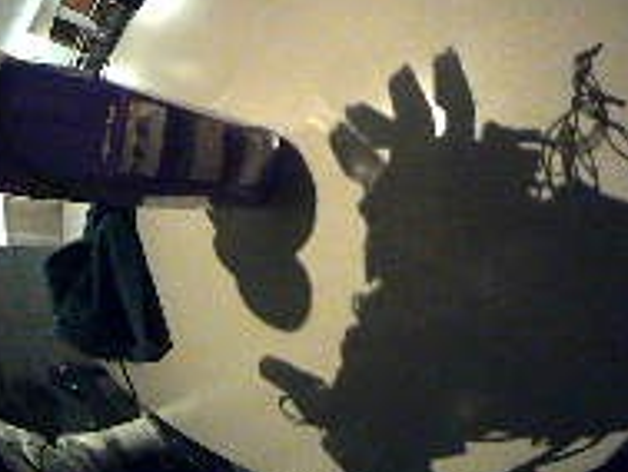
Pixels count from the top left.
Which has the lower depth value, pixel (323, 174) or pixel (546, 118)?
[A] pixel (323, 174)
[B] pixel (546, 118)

[B]

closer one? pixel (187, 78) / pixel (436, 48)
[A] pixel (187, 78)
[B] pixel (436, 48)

[B]

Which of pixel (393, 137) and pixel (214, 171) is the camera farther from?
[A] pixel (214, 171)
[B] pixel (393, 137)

[B]

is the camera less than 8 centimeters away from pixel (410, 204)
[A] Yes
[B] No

[B]

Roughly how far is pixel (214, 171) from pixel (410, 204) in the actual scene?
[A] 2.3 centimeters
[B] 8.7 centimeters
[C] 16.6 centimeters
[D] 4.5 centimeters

[B]

